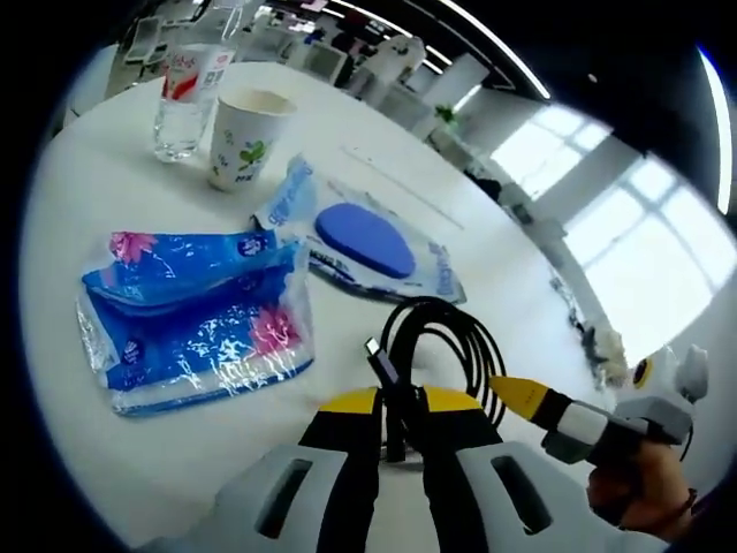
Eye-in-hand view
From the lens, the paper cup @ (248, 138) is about 5 inches away.
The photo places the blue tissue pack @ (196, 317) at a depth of 4 inches.
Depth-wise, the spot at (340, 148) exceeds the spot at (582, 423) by 10 inches.
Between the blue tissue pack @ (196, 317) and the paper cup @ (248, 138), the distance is 5 inches.
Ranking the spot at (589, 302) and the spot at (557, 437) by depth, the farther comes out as the spot at (589, 302).
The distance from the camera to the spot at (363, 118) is 23 inches.
